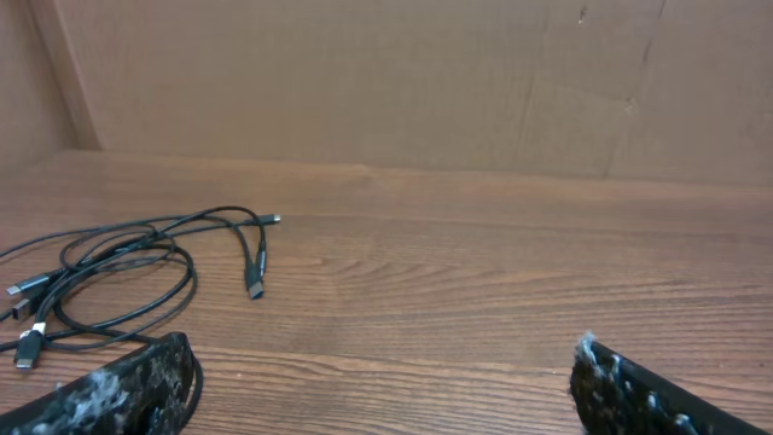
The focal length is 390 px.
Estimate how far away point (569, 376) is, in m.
0.289
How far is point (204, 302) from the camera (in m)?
0.344
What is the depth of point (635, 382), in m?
0.073
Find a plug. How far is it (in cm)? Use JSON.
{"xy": [30, 340], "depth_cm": 28.5}
